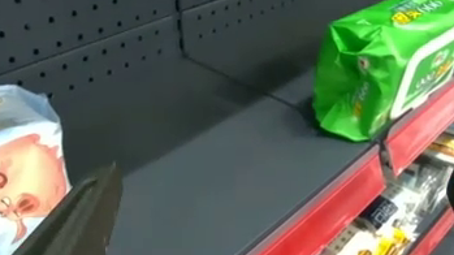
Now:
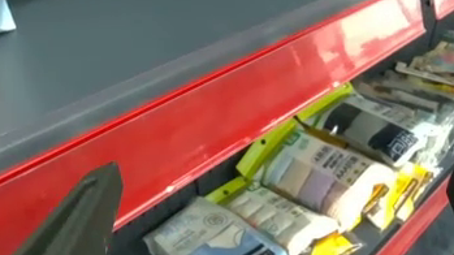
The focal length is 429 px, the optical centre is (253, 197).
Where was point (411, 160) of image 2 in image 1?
[392, 226]
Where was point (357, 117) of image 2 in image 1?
hidden
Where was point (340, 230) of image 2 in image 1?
out of view
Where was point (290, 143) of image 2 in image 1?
hidden
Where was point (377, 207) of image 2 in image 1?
out of view
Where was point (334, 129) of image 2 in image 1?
hidden
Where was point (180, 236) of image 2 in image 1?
out of view
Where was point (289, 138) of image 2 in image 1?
hidden
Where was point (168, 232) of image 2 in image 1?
out of view
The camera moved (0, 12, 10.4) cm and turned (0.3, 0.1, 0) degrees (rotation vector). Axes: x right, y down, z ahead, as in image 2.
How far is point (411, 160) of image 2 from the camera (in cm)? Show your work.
In image 1: (392, 226)
Lens distortion: small
With the camera's turn undone = (392, 226) rotated by (-0.3, -0.1, 0) degrees = (391, 228)
Shift in y = 228 − 160 = 68 px
Pixels from centre = 228 − 197 = 31 px
Depth = (focal length × move down − pixels from centre × move ahead) / shift = (429 × 12 − 31 × 10.4) / 68 = (5148 − 322.4) / 68 = 4825.6 / 68 = 71.0 cm
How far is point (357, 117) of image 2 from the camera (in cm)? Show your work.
In image 1: hidden, so can't triangulate
Depth by eye ≈ 74.2 cm
